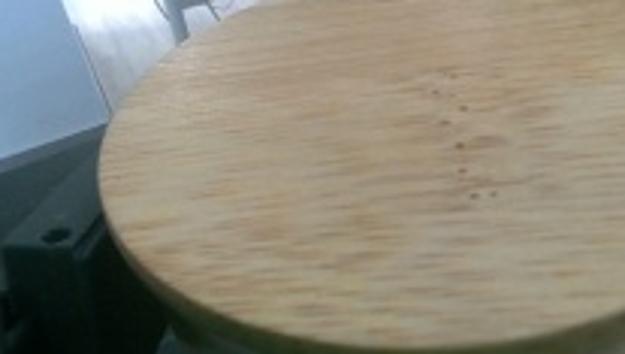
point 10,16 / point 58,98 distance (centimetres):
24
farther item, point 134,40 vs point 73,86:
point 134,40
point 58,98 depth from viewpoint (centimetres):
171
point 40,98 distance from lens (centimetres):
168
